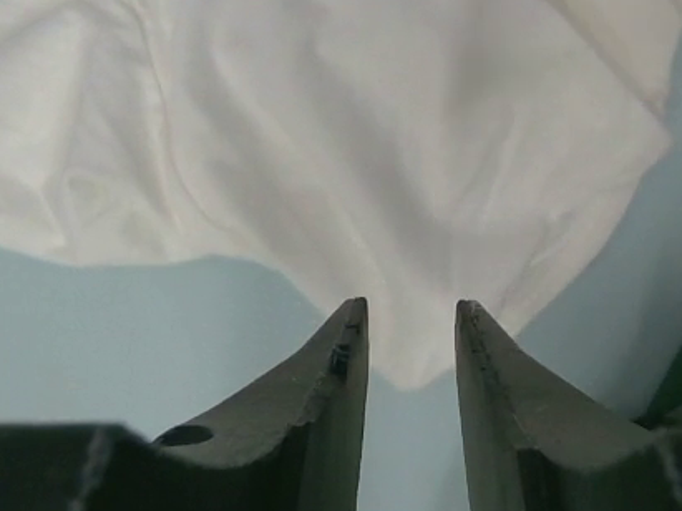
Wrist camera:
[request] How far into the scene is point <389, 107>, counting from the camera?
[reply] ~9.4 inches
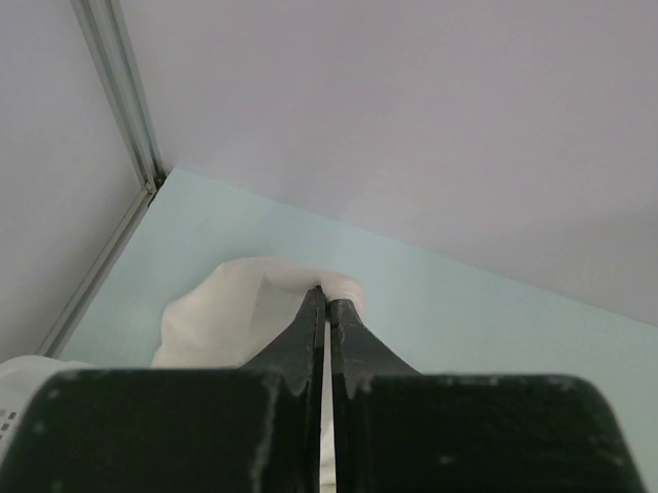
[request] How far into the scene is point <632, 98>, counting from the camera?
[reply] ~13.9 inches
